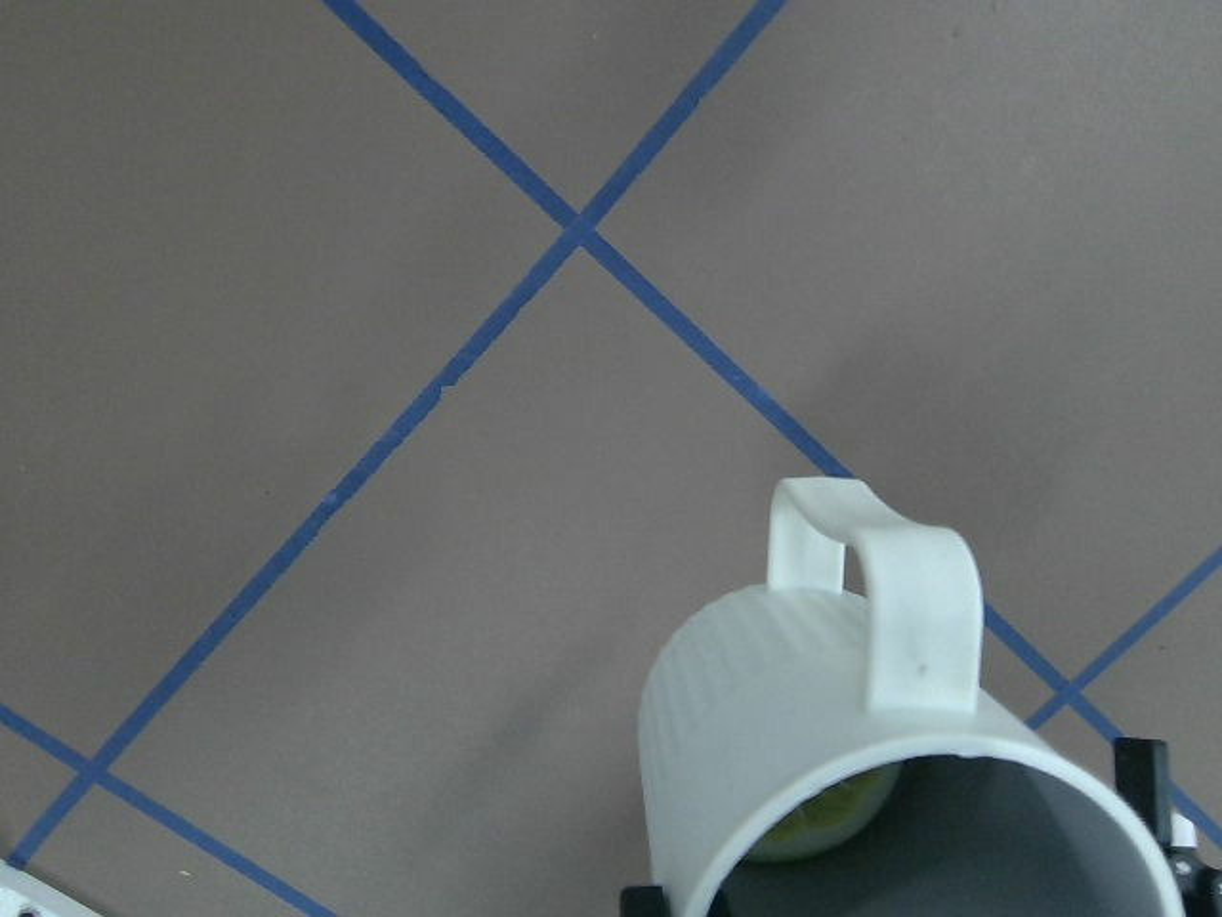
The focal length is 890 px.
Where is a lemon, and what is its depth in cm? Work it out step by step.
Pixel: (842, 810)
Opposite edges: (754, 862), (896, 779)
Apparent size = sqrt((896 - 754)**2 + (862 - 779)**2) = 164 px
Actual size ~ 4.9 cm
Depth = focal length * actual size / apparent size = 890 * 4.9 / 164 = 26.6 cm
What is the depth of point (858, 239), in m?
0.441
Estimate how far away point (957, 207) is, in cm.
44.0
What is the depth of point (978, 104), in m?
0.427
